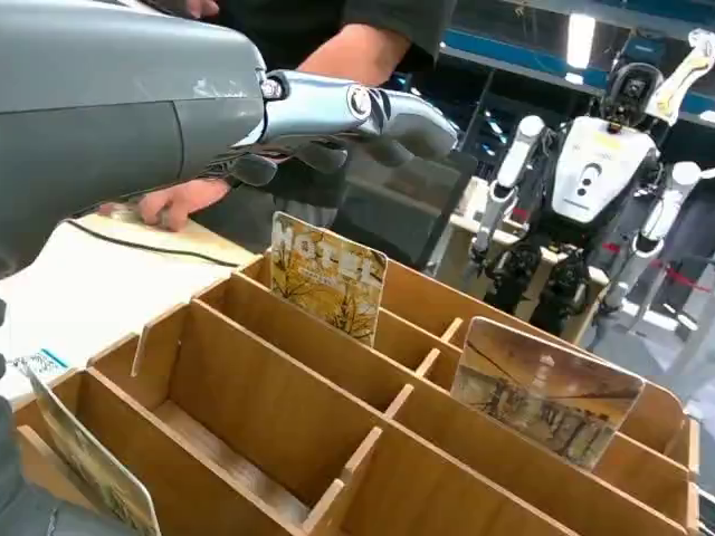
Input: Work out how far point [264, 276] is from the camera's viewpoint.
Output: 235 mm
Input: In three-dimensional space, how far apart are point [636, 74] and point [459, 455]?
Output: 2172 mm
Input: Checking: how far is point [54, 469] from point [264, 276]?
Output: 122 mm
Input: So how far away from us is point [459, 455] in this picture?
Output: 179 mm
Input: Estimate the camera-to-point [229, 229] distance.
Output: 754 mm
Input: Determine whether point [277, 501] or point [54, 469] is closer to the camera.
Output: point [54, 469]
